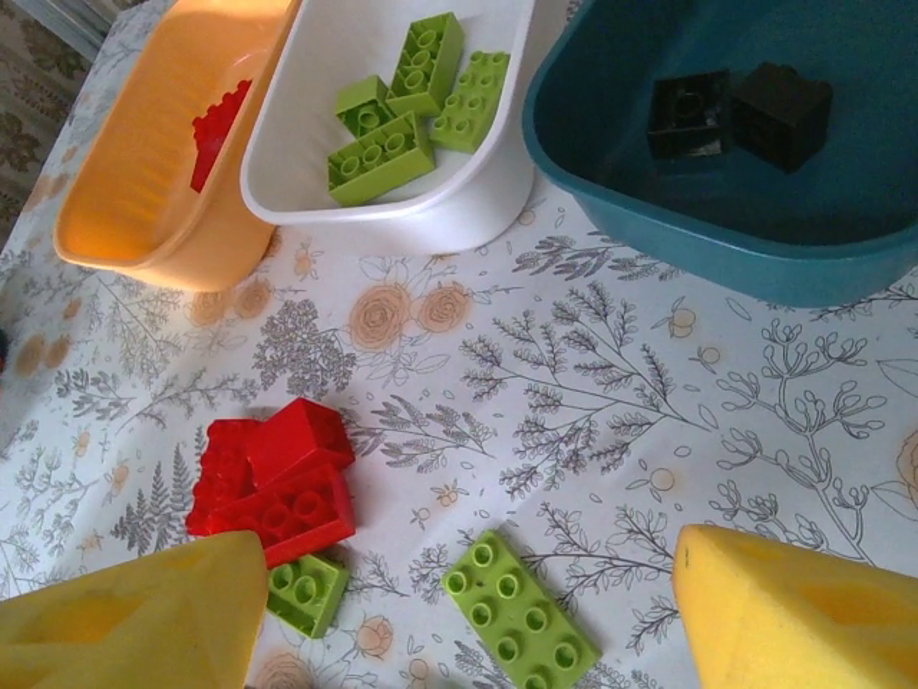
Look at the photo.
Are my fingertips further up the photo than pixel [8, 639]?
Yes.
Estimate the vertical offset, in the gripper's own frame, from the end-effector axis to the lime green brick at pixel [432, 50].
The up/down move of the end effector in its own frame that lines it up with the lime green brick at pixel [432, 50] is 9.0 cm up.
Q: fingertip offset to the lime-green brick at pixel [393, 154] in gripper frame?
Looks like 3.9 cm to the left, 3.4 cm up and 27.1 cm forward.
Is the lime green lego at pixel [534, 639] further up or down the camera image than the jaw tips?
In the camera image, the lime green lego at pixel [534, 639] appears further down.
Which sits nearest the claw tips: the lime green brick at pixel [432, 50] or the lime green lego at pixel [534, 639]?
The closer one is the lime green lego.
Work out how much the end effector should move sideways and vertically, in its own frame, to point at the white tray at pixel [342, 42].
To center the white tray at pixel [342, 42] on the tool axis, the gripper moves 7.9 cm to the left and 9.7 cm up.
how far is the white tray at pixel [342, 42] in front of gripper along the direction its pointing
I'd say 34.9 cm.
